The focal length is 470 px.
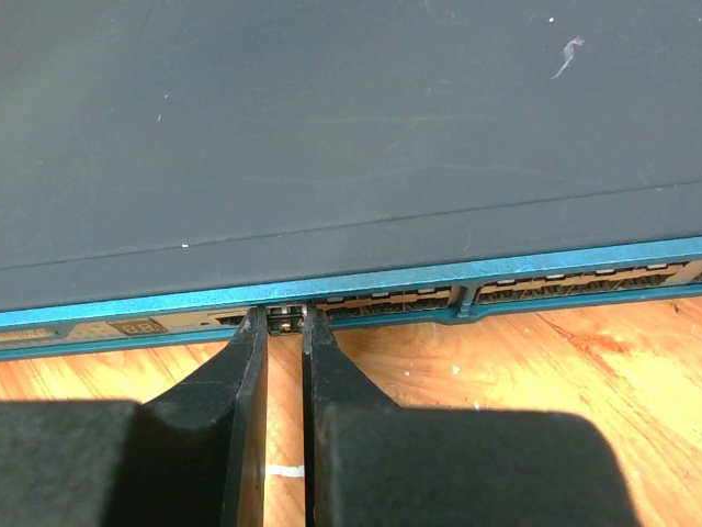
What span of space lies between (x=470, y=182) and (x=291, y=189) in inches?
2.12

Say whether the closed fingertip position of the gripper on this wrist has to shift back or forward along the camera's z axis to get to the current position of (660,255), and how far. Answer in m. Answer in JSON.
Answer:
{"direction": "back", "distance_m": 0.021}

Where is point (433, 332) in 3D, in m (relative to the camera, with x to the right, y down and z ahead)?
(0.028, 0.024, 0.168)

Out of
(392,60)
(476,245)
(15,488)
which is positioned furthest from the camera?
(392,60)

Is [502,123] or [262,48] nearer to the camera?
[502,123]

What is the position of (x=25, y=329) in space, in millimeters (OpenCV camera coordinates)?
(-105, 21, 142)

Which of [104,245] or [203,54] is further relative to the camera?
[203,54]

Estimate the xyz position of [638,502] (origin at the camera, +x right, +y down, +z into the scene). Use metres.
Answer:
(0.081, 0.068, 0.141)

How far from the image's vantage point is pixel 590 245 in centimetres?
13.0

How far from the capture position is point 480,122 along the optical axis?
15.1 centimetres

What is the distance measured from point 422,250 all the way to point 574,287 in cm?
5.2

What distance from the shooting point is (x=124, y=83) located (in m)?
0.18

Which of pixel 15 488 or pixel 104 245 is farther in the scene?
pixel 104 245

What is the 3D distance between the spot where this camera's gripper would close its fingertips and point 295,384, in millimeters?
29

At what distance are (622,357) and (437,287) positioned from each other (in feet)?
0.24

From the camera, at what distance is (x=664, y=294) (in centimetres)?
16.0

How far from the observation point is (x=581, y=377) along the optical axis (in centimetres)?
15.7

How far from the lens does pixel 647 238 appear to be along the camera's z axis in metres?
0.13

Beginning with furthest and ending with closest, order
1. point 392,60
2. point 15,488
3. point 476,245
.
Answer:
point 392,60, point 476,245, point 15,488

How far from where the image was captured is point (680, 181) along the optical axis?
13.7 centimetres

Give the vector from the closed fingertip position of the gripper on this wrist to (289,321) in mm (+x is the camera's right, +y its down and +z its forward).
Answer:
(-1, 0, 3)

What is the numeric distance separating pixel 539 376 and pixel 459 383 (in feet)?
0.08

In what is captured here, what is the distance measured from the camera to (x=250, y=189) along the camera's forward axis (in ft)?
0.49

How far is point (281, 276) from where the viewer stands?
0.13 m

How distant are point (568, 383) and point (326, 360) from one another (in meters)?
0.10

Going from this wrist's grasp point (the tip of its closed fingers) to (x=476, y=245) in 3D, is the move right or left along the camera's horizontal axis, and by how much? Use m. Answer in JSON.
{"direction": "right", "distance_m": 0.054}
